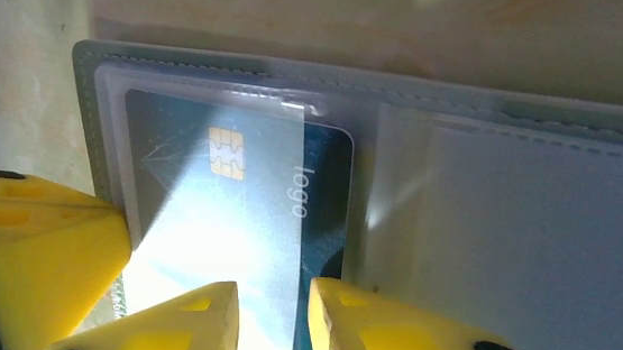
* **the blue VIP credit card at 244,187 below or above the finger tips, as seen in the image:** above
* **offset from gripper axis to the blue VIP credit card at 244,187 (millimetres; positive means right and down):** [-7, -22]
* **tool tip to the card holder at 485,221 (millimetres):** 46
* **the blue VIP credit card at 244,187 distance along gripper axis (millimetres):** 10
